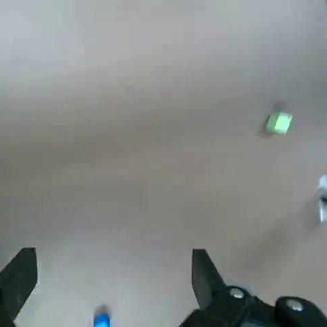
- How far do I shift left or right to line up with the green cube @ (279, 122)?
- The left-right offset of the green cube @ (279, 122) with respect to the end effector is 21.8 centimeters to the right.
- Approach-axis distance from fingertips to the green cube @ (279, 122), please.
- The along-axis distance from the fingertips to the green cube @ (279, 122) works out to 23.6 centimeters.
